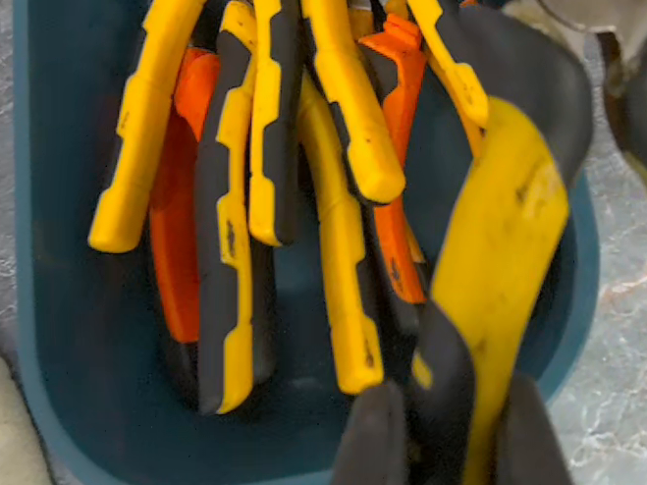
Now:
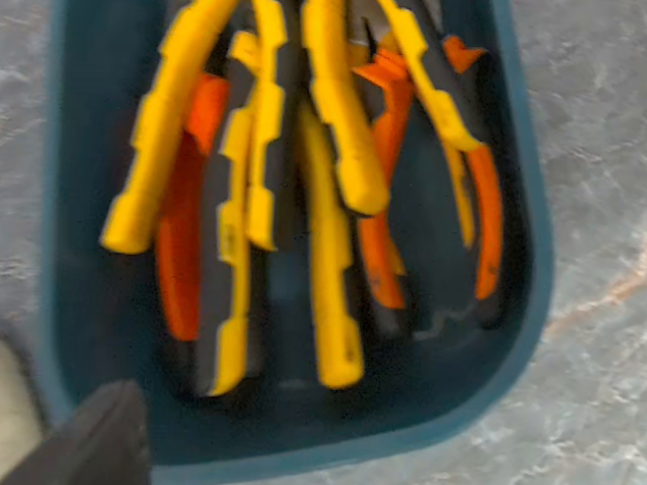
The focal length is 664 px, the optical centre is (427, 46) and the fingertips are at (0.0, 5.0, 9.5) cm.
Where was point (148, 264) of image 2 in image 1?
[142, 260]
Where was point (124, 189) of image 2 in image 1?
[109, 183]
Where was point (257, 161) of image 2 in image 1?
[257, 147]
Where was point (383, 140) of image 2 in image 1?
[395, 118]
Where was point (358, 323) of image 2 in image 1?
[377, 322]
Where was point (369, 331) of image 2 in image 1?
[388, 329]
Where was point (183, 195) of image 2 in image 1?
[175, 185]
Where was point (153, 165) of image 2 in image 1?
[141, 154]
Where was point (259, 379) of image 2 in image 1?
[270, 381]
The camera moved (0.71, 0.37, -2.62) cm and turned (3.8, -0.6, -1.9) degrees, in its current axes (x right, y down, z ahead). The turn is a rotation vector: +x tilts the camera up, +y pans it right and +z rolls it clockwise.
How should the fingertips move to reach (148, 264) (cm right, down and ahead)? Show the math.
Match in image 1: (142, 260)
Lens distortion: small
Without the rotation = (142, 260) rotated by (-3.8, 0.6, 1.9) degrees = (136, 299)
Shift in y = 299 - 264 = 35 px
Pixels from centre = 299 - 46 = 253 px
Depth = (focal length × move down - pixels from centre × move ahead) / shift = (664 × 0.37 - 253 × (-2.62)) / 35 = (245.68 - (-662.86)) / 35 = 908.54 / 35 = 26.0 cm
Right of the camera ≈ -11.0 cm
Down from the camera ≈ 8.0 cm
From the fingertips = (right, down, depth) - fingertips = (-11.0, 8.0, 26.0) - (0.0, 5.0, 9.5) = (-11.0, 3.0, 16.5) cm
Is that point where the fingertips would close? no
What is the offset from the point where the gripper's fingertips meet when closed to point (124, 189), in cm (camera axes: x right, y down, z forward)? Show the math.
Match in image 1: (109, 183)
Lens distortion: small
Without the rotation = (109, 183) rotated by (-3.8, 0.6, 1.9) degrees = (108, 218)
Shift in y = 218 - 189 = 29 px
Pixels from centre = 218 - 46 = 172 px
Depth = (focal length × move down - pixels from centre × move ahead) / shift = (664 × 0.37 - 172 × (-2.62)) / 29 = (245.68 - (-450.64)) / 29 = 696.32 / 29 = 24.0 cm
Right of the camera ≈ -11.0 cm
Down from the camera ≈ 4.9 cm
From the fingertips = (right, down, depth) - fingertips = (-11.0, 4.9, 24.0) - (0.0, 5.0, 9.5) = (-11.0, -0.1, 14.5) cm
Is that point where the fingertips would close? no
